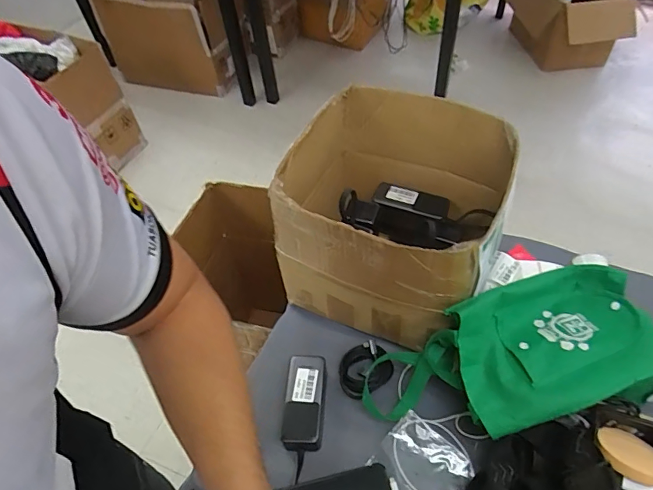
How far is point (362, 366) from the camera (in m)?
0.668
